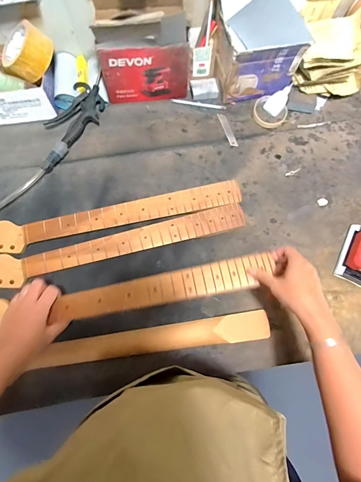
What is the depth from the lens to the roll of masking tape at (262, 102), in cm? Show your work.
Opposite edges: (252, 112), (288, 112)
True size parallel to the image plane ≈ 9.1 cm
Apparent size = 288 - 252 = 36 px
Focal length ≈ 280 px
Depth = focal length * true size / apparent size = 280 * 9.1 / 36 = 70.8 cm
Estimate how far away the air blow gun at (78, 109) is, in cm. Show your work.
Opposite edges: (100, 70), (45, 173)
True size parallel to the image plane ≈ 28.0 cm
Apparent size = sqrt((100 - 45)^2 + (173 - 70)^2) = 117 px
Depth = focal length * true size / apparent size = 280 * 28.0 / 117 = 67.0 cm
